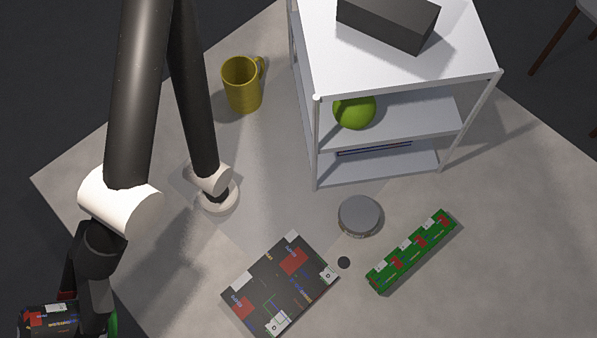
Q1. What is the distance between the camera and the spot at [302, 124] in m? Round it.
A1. ~1.06 m.

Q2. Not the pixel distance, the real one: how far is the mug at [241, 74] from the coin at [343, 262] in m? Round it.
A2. ~0.47 m.

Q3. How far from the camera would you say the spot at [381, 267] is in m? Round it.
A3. ~0.88 m.

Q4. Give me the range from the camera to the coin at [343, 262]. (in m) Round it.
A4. ~0.92 m.

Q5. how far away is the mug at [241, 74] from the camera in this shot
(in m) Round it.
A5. ~1.06 m.

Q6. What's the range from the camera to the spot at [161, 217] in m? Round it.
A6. ~0.97 m.

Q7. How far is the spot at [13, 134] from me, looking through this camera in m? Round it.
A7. ~2.08 m.

